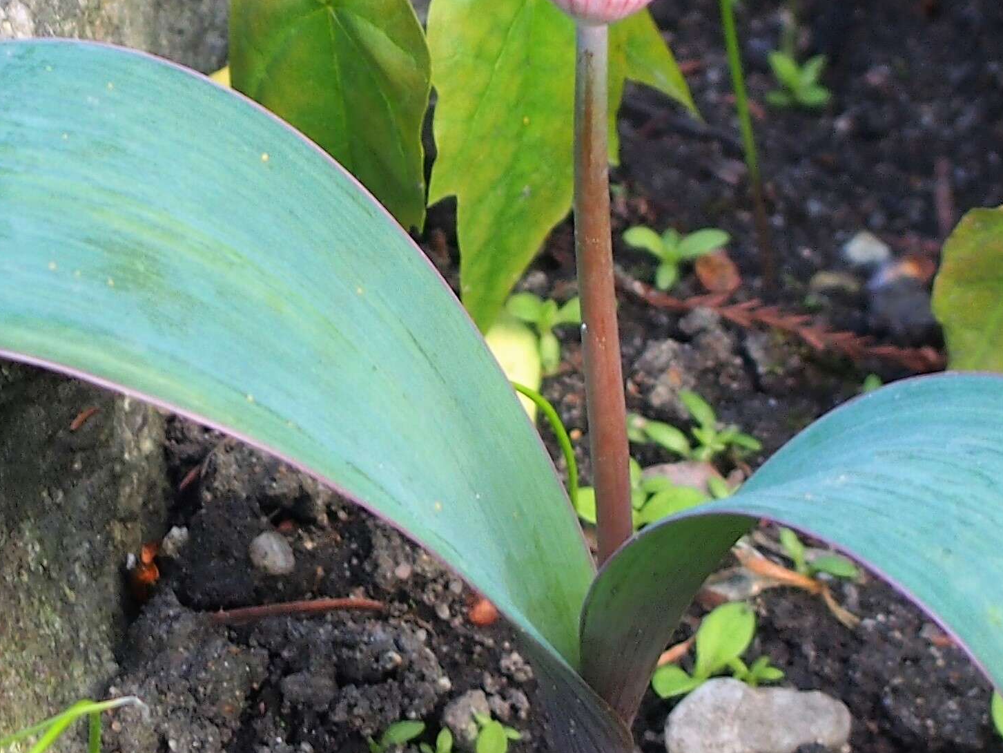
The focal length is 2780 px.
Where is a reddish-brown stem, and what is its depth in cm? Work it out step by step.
Pixel: (600, 287)
Endpoints: (587, 23), (609, 558)
Size in the image = sqrt((609 - 587)**2 + (558 - 23)**2) = 535 px
Physical size ~ 7.6 cm
Depth = focal length * physical size / size in the image = 2780 * 7.6 / 535 = 39.5 cm
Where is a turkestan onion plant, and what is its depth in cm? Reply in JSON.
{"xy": [456, 462], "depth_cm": 37.2}
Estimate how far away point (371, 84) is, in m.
0.441
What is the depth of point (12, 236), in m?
0.344
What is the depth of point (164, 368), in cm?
33.7
